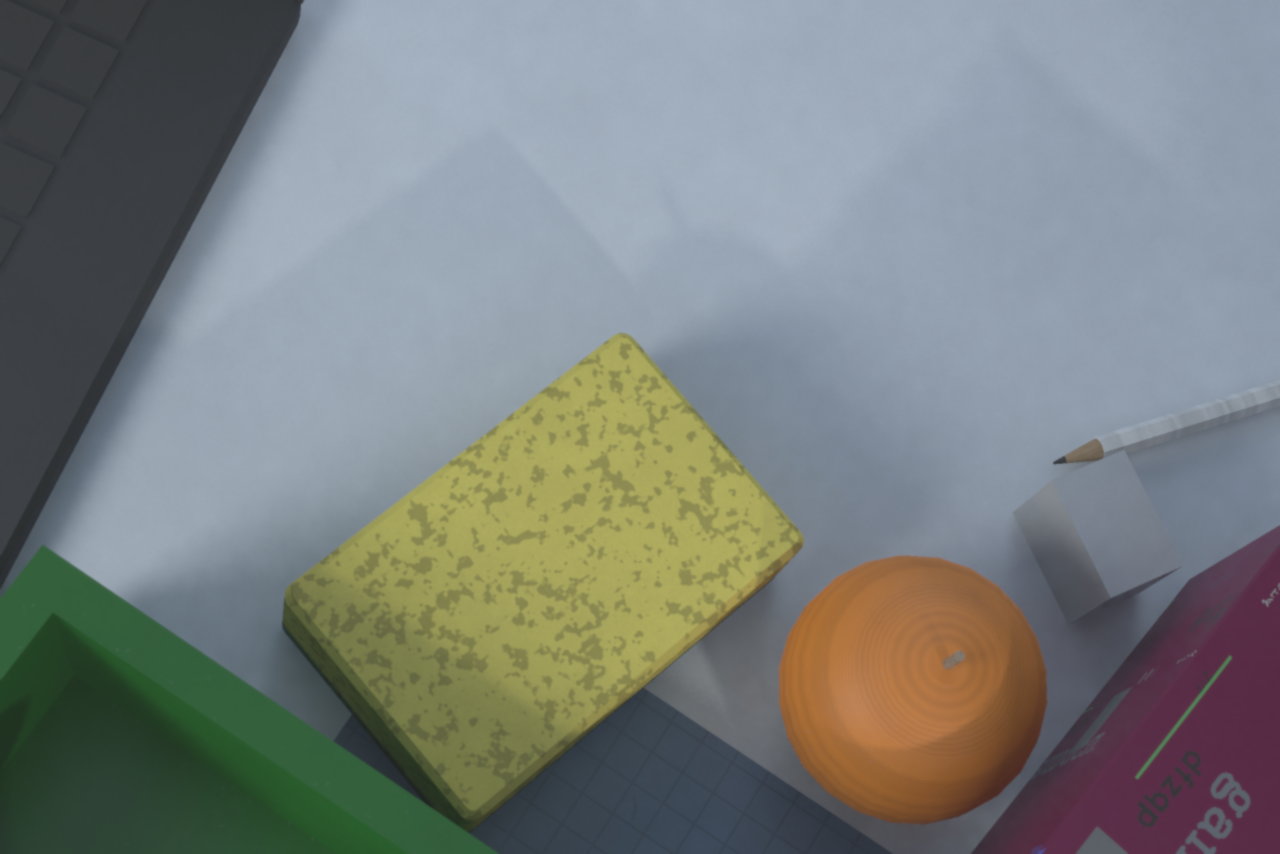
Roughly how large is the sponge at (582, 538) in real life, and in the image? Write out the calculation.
Real span ≈ 11.6 cm
Endpoints: (360, 724), (712, 431)
Span in pixels = √((712 − 360)² + (724 − 431)²) = 458 px
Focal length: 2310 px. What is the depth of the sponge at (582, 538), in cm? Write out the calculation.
Depth = focal length × real span / span in pixels = 2310 × 11.6 / 458 = 58.5 cm
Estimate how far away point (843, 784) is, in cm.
57.1
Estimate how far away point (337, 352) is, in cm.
62.3
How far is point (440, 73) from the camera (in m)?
0.65
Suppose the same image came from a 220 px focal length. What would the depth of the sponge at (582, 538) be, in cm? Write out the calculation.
Depth = focal length × real span / span in pixels = 220 × 11.6 / 458 = 5.6 cm
